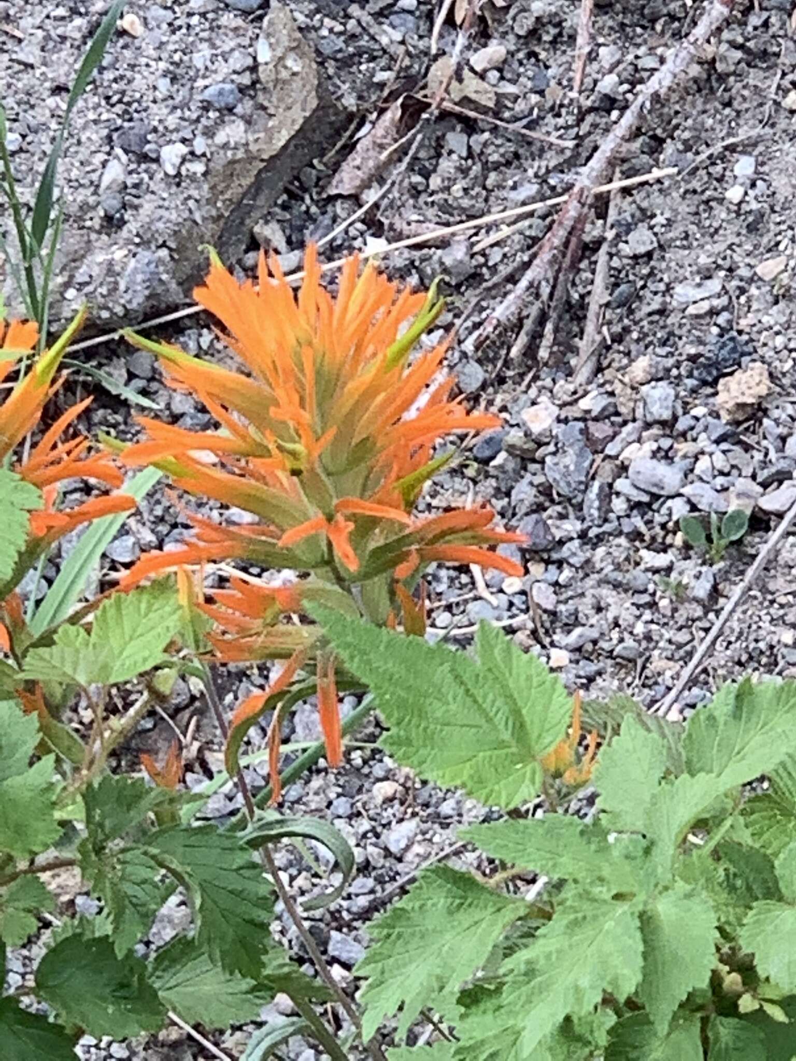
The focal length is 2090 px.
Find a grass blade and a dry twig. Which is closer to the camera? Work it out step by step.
Grass blade: at (85, 559), depth ≈ 38.3 cm
Dry twig: at (595, 304), depth ≈ 44.8 cm
Depths: 38.3 < 44.8
Closer: grass blade
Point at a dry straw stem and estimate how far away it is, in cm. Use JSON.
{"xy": [382, 252], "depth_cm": 45.8}
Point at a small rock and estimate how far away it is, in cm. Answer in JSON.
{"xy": [570, 461], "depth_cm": 43.0}
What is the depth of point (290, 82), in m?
0.467
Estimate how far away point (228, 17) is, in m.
0.476
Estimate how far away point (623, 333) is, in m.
0.445
